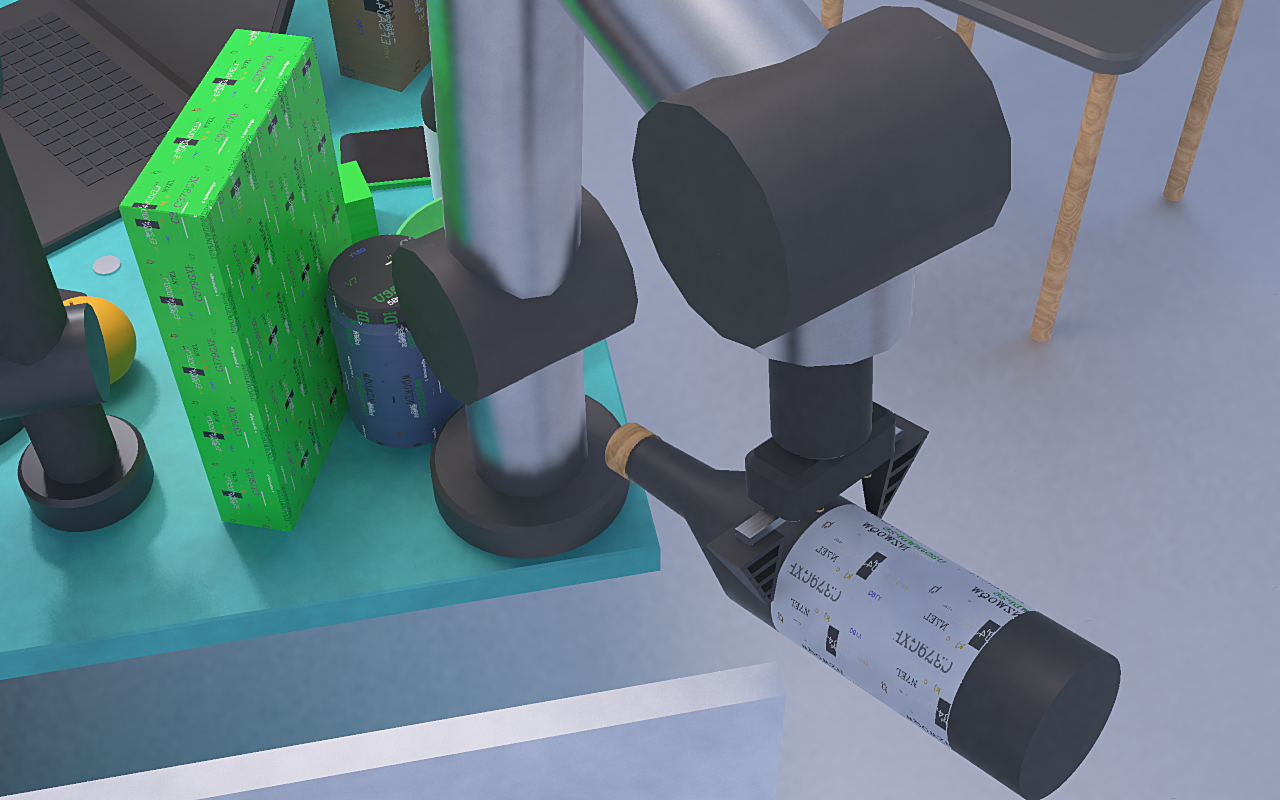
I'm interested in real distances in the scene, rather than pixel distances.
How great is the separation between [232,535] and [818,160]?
0.65m

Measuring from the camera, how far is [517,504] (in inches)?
42.68

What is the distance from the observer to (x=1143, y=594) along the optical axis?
6.023ft

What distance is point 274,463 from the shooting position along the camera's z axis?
41.70 inches

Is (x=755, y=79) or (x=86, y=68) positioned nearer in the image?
(x=755, y=79)

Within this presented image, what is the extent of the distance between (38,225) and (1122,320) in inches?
56.17

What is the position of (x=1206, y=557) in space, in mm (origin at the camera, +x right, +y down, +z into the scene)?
(675, 188, 1871)

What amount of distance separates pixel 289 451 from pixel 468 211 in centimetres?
27.5

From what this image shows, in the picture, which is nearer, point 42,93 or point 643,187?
point 643,187

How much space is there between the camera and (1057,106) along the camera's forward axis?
2473mm

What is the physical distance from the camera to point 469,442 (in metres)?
1.12

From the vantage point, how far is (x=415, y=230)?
127.8cm

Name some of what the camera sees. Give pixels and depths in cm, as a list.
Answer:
- bottle (904, 624): 72.6 cm
- jar (382, 350): 108.3 cm

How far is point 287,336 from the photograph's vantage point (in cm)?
105.0

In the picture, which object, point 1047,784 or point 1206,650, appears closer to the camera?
point 1047,784

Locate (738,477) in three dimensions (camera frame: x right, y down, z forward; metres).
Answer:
(0.052, 0.041, 0.822)

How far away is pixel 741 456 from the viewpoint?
1986 mm

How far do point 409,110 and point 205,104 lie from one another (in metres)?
0.49
